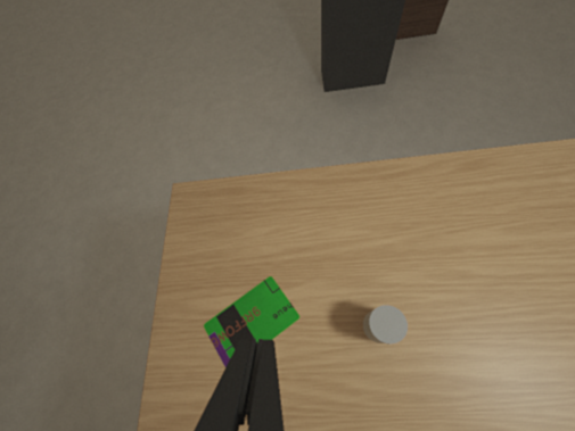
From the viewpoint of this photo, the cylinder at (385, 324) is 0.2 meters away.
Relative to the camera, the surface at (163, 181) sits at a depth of 1.5 meters.
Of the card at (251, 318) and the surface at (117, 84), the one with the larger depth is the surface at (117, 84).
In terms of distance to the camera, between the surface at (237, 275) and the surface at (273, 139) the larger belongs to the surface at (273, 139).
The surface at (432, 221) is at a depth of 0.3 meters.
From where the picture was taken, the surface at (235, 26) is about 2.0 meters away.
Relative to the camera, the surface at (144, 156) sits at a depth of 1.6 meters.
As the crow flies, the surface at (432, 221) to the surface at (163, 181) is 1.5 meters.
